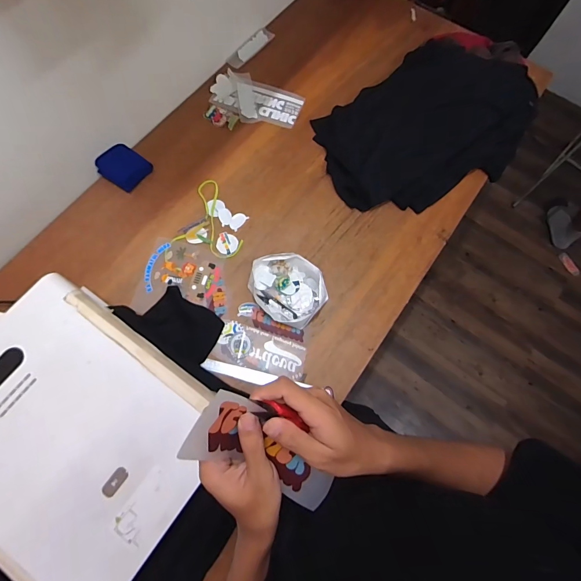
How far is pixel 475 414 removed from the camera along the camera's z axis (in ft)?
5.204

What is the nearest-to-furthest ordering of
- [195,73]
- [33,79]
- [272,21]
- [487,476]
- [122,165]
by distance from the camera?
[487,476]
[33,79]
[122,165]
[195,73]
[272,21]

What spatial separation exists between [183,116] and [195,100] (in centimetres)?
7.4

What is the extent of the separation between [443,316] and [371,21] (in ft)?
4.265

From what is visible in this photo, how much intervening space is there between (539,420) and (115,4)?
2.158 metres

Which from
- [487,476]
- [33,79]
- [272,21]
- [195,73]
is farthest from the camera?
[272,21]

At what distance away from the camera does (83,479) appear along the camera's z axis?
1.929 feet

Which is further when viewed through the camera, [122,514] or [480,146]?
[480,146]

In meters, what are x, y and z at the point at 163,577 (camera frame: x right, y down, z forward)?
(-0.244, 0.550, 0.649)

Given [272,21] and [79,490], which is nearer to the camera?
[79,490]

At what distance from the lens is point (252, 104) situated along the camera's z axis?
107.5cm

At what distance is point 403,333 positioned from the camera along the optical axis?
5.497 feet

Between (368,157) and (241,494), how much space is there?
3.034ft

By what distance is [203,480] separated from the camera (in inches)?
11.58

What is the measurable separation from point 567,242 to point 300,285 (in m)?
1.815

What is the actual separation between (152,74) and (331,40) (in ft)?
2.070

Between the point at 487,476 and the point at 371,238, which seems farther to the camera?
the point at 371,238

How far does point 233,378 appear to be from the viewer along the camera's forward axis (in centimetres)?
81.4

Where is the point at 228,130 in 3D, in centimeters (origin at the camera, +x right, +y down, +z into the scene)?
(-19.1, -49.0, 103.5)

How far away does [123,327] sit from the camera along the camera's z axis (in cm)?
68.2

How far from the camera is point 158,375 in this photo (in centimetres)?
64.0

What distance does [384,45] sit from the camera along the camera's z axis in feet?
3.793

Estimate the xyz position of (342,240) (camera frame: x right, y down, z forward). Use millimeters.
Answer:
(144, -139, 939)
